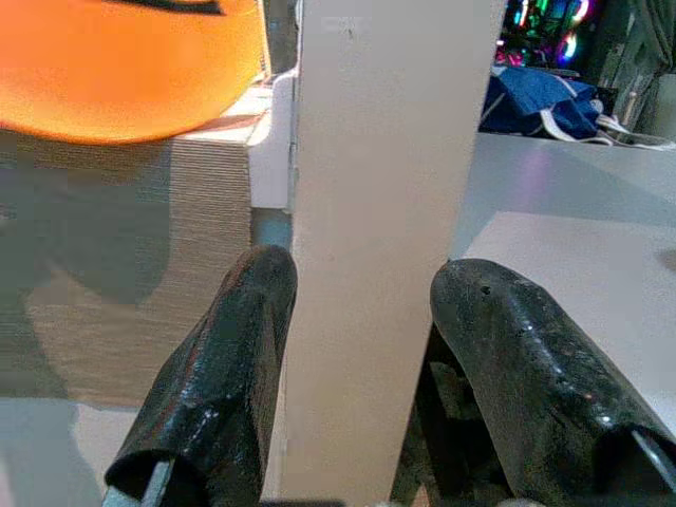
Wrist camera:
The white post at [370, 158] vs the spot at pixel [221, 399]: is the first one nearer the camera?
No
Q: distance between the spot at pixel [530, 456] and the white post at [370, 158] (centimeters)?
It's about 18.5 centimeters.
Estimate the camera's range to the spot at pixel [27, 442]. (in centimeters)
35.9 centimeters from the camera.
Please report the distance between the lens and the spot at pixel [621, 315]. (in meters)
0.265 meters from the camera.
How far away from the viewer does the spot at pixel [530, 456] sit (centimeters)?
Roughly 6.7 centimeters.
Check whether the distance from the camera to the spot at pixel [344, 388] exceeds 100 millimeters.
Yes
